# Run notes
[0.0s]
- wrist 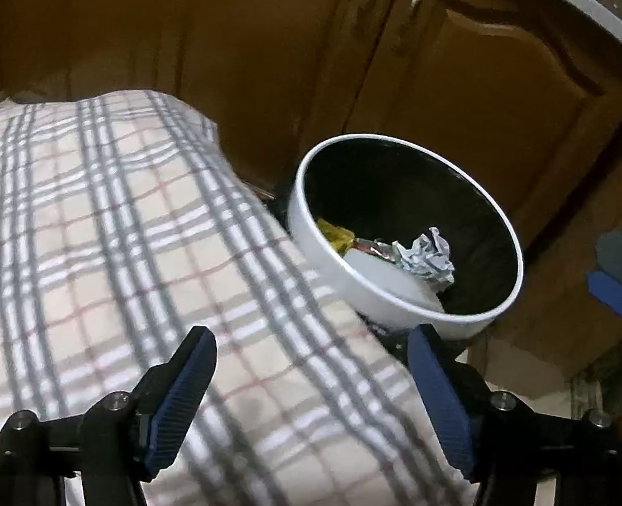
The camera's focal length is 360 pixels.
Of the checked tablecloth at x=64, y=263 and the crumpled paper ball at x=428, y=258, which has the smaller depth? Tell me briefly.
Pretty sure it's the checked tablecloth.

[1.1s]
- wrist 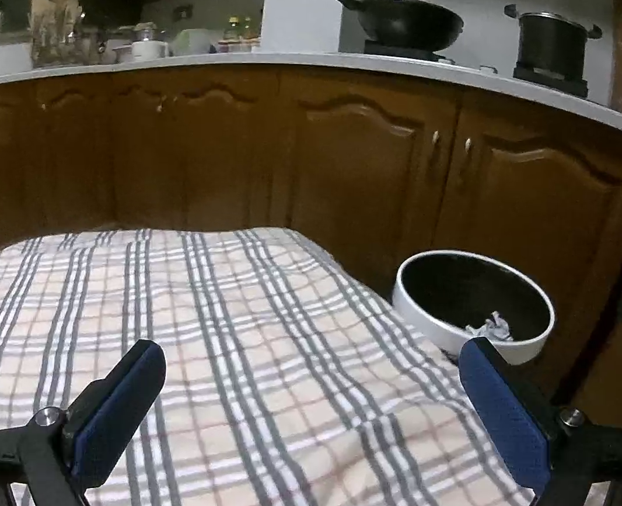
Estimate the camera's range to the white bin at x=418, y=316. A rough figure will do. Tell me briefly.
14 inches.

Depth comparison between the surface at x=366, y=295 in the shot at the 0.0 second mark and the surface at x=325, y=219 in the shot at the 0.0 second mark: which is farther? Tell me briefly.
Probably the surface at x=325, y=219 in the shot at the 0.0 second mark.

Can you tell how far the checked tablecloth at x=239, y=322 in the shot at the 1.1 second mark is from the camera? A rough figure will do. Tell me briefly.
It's roughly 13 inches from the lens.

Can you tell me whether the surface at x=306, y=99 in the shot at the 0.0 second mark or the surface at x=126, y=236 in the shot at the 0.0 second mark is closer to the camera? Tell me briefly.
The surface at x=126, y=236 in the shot at the 0.0 second mark is in front.

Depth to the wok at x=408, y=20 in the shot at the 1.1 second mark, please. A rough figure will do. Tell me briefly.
Roughly 31 inches from the viewpoint.

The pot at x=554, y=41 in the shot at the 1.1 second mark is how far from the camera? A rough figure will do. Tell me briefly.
Approximately 25 inches.

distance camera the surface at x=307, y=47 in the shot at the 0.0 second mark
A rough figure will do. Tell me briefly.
The surface at x=307, y=47 in the shot at the 0.0 second mark sits about 22 inches away.

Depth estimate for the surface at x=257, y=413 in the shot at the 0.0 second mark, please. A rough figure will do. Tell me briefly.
It's 6 inches away.

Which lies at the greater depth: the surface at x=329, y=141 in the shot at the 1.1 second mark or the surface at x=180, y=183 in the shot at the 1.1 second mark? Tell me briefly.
The surface at x=180, y=183 in the shot at the 1.1 second mark is farther.

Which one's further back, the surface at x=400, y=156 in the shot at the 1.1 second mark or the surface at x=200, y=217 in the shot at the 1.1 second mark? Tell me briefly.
The surface at x=200, y=217 in the shot at the 1.1 second mark.

